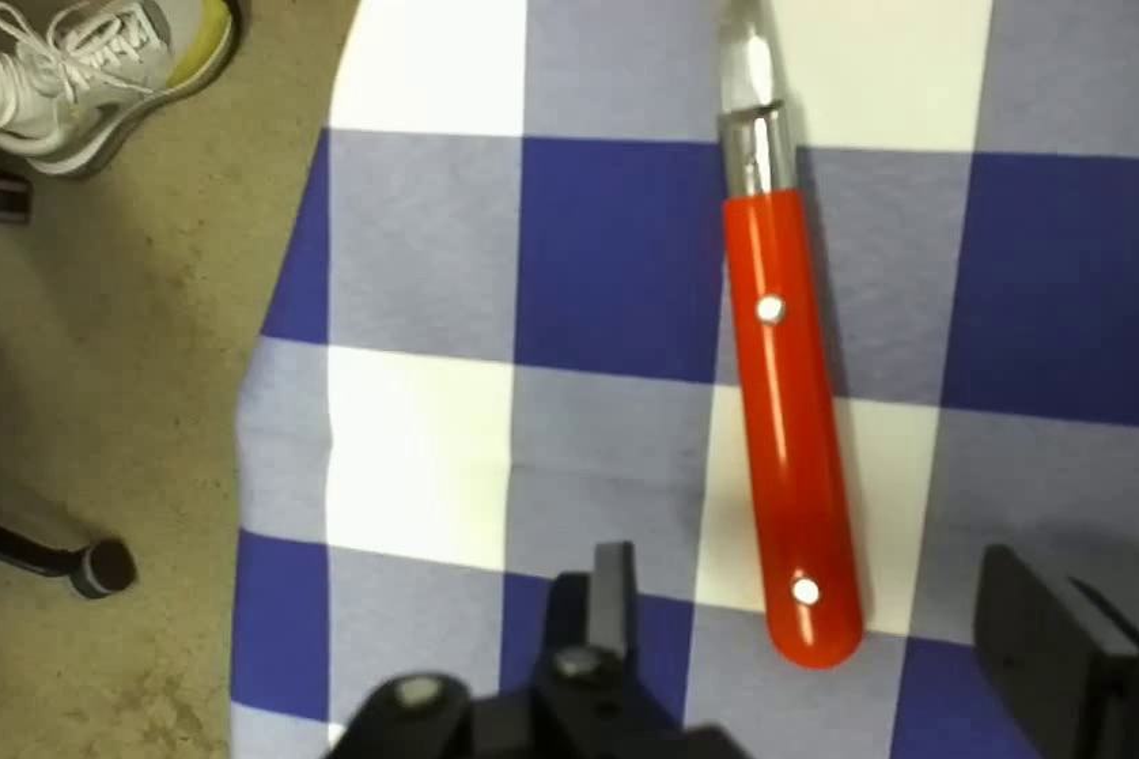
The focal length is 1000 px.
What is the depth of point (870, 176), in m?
0.173
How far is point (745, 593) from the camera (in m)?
0.196
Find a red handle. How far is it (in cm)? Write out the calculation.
Position in the image: (801, 521)
Edge pixels: (761, 194), (820, 667)
Apparent size = √((820 - 761)² + (667 - 194)²) = 477 px
True size ≈ 8.6 cm
Distance = focal length × true size / apparent size = 1000 × 8.6 / 477 = 18.0 cm
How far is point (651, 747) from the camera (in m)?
0.101
